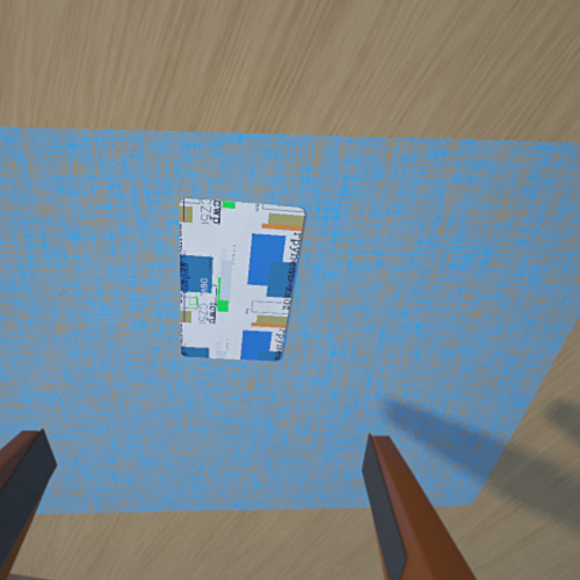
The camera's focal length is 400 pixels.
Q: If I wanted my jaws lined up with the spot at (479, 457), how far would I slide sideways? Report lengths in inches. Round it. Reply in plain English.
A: 6 in to the right, roughly.
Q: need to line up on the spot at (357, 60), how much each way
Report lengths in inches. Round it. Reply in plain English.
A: 2 in to the right and 4 in up to line up with the spot at (357, 60).
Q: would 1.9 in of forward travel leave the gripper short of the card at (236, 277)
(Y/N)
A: Y.
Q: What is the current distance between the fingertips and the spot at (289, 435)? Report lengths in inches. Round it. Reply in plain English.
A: 6 in.
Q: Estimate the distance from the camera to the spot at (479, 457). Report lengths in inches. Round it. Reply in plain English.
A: That's 11 in.
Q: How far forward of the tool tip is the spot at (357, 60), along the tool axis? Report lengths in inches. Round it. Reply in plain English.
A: The spot at (357, 60): 4 in.
